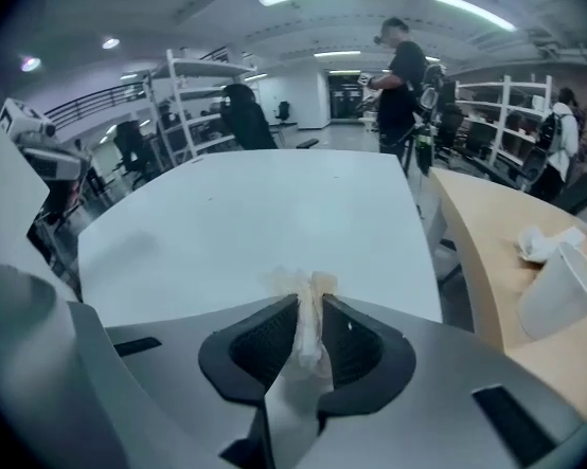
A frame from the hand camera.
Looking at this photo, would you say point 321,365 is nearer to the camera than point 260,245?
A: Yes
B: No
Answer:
A
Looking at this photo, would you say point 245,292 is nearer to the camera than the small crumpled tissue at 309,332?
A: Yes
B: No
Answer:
B
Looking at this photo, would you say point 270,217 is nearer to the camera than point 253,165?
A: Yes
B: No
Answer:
A
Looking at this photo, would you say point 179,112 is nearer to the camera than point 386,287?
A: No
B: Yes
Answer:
A
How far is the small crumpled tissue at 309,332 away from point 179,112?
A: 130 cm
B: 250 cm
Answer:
B
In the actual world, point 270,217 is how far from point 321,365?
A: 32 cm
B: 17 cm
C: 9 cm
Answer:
B
